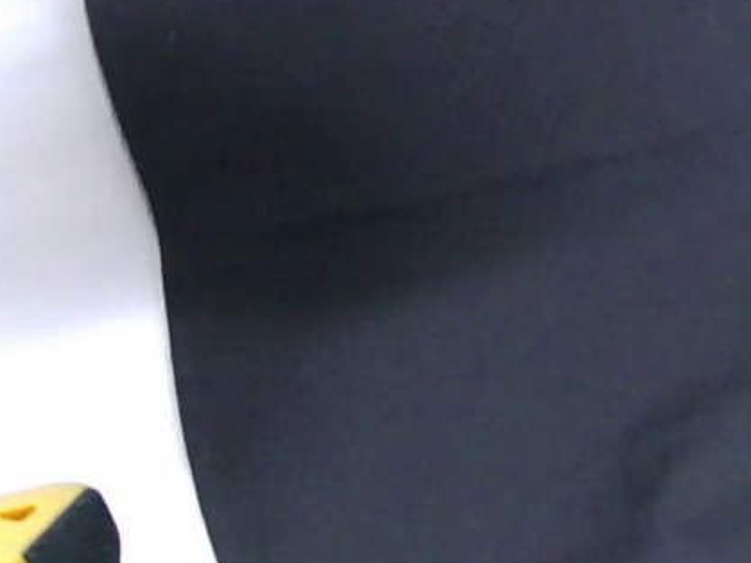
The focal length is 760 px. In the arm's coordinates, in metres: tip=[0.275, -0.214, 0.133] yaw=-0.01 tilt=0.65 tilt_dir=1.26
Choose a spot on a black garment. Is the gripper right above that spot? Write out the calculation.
Black garment: at (545, 11)
Going straight down, the gripper lands at: (329, 412)
Gap right in the image: about 0.069 m
Gap up in the image: about 0.125 m
Image right, in the arm's axes = (cos(yaw), sin(yaw)) = (cos(-0.01), sin(-0.01)) = (1.000, -0.010)
Image up, in the arm's axes = (-sin(yaw), cos(yaw)) = (0.010, 1.000)
Move = gap right * image right + gap up * image up = 0.069 * (1.000, -0.010) + 0.125 * (0.010, 1.000) = (0.070, 0.124) m
Target = tip + move = (0.275, -0.214) + (0.070, 0.124) = (0.345, -0.090) m
Length of the move = sqrt(0.070^2 + 0.124^2) = 0.142 m
Lined up (within 0.02 m)? 0.142 >= 0.02, so no
